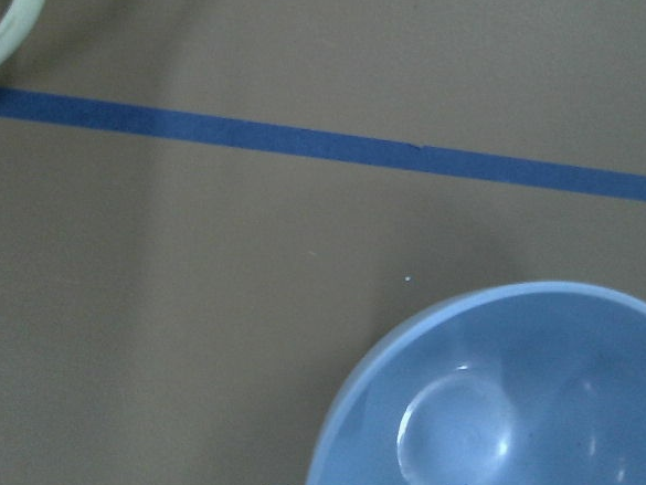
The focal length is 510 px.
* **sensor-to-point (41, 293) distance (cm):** 17.7
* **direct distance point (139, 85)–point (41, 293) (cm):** 7.8
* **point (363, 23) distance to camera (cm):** 18.3
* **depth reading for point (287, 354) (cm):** 18.8
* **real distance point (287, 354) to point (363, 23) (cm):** 12.3
